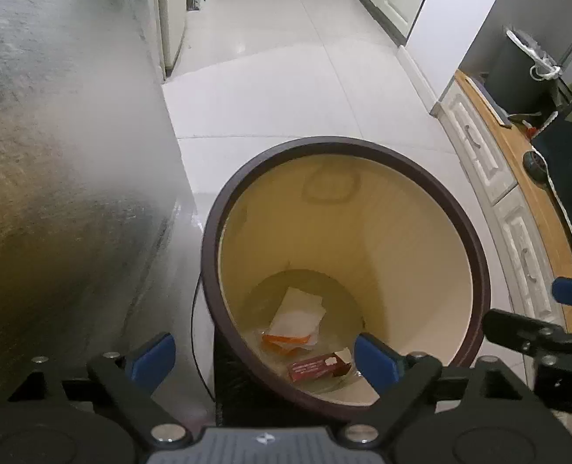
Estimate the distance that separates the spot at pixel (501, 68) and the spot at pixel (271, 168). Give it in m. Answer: 1.105 m.
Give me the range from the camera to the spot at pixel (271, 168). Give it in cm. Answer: 28.2 cm.
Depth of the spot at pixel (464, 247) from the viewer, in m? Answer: 0.277 m.
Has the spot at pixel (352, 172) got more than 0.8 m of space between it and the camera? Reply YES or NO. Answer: NO.
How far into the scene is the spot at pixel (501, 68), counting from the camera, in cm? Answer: 85.7 cm.
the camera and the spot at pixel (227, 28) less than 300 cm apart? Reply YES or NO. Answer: YES.
